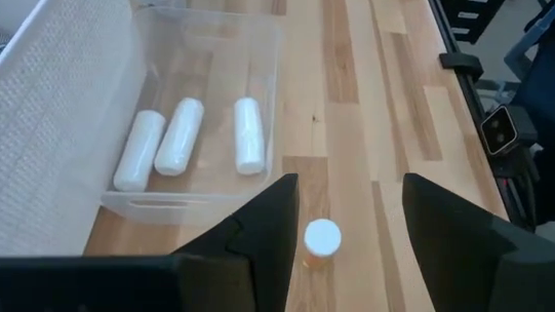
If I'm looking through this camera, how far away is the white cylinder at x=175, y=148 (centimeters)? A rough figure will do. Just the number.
30
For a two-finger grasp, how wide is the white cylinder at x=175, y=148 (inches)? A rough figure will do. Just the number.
1
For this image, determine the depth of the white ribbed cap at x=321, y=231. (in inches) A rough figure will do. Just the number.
10
